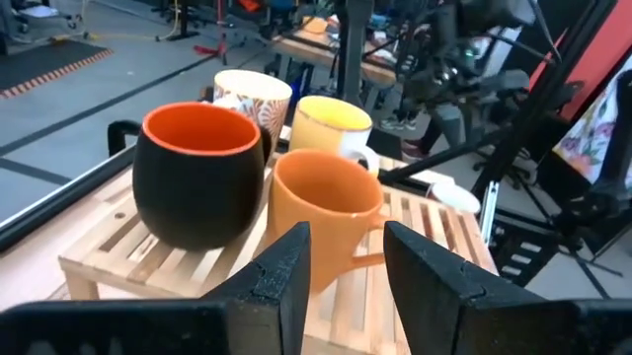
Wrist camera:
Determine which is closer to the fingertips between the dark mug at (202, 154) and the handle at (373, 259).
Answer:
dark mug
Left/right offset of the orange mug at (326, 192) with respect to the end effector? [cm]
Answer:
left by 0.4
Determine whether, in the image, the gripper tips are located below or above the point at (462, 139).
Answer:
below
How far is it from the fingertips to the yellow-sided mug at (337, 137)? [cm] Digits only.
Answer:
23.0
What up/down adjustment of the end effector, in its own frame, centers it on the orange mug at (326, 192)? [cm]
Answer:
down by 5.0
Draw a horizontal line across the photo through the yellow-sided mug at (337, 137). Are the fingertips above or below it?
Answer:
below
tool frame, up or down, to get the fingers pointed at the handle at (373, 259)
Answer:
down
